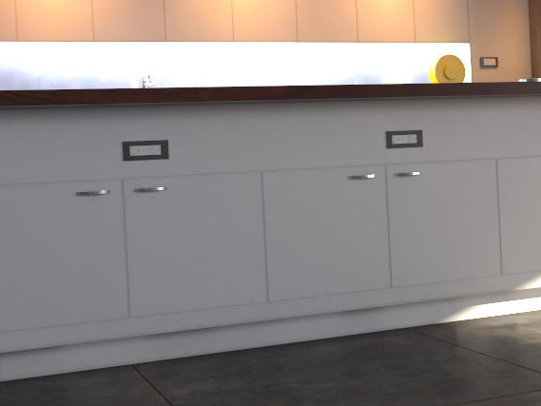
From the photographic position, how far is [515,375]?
261cm

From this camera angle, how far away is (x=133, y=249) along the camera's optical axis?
2934 mm

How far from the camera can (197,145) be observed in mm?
3007

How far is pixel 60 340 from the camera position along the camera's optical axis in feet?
9.37

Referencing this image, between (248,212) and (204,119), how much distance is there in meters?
0.38

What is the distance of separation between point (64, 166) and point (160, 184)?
0.34 metres

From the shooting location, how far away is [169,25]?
5.66 meters

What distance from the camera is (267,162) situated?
3.11 metres

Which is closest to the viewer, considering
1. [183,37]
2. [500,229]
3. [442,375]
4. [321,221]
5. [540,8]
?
[442,375]

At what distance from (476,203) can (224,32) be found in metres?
2.89

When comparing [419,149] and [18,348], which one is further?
[419,149]

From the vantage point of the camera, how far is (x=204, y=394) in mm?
2568

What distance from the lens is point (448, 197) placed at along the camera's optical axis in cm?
339

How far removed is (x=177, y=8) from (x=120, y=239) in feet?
10.3

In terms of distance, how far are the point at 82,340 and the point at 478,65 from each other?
460 cm

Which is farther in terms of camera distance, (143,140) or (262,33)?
(262,33)

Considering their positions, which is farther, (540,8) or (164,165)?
(540,8)

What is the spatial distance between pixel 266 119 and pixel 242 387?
3.29 feet

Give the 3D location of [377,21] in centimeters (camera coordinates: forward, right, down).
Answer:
(624, 80, -136)

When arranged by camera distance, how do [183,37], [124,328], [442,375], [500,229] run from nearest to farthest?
[442,375] → [124,328] → [500,229] → [183,37]

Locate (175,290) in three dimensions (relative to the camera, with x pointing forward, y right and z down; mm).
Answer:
(2992, -337, 309)

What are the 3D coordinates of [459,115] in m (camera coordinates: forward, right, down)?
(3.40, 0.76, -0.35)

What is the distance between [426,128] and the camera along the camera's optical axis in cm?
335
